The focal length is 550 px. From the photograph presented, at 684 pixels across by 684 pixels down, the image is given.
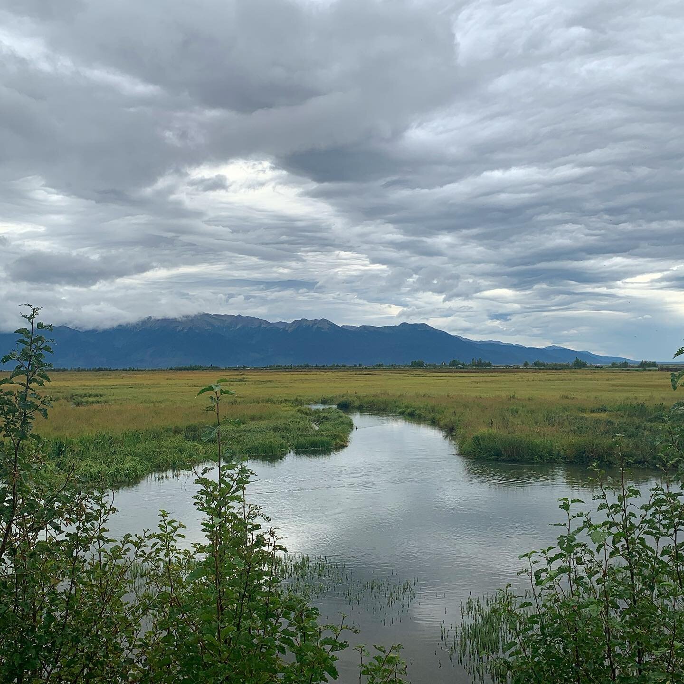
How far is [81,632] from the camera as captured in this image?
4.50 meters

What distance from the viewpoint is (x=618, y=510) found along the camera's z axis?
5.02 meters

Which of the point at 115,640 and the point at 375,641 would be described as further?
the point at 375,641

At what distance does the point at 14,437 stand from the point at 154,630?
2710mm

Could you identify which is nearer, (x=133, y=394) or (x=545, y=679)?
(x=545, y=679)

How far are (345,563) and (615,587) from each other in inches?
398

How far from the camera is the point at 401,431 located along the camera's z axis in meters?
38.7

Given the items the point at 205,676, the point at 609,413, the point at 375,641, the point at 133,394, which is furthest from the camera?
the point at 133,394

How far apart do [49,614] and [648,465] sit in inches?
1055

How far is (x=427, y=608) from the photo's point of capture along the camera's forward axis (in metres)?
11.1

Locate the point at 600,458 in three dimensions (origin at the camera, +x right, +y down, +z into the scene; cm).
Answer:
(1225, 551, 2600)

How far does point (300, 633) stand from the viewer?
503 centimetres

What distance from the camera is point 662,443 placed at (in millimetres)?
5066

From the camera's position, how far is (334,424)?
38062 millimetres

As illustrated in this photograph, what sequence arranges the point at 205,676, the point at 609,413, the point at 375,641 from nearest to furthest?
the point at 205,676, the point at 375,641, the point at 609,413

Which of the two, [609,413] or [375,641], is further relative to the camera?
[609,413]

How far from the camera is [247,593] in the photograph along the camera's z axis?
4.59 meters

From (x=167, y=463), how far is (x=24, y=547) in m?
22.5

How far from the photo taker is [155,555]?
5.50 meters

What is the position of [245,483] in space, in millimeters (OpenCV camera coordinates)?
(-764, 1123, 4355)

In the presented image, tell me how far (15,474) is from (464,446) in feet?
89.1

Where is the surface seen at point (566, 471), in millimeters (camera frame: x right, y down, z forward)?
(10091, 5820, 24641)

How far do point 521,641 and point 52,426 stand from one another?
3014 centimetres
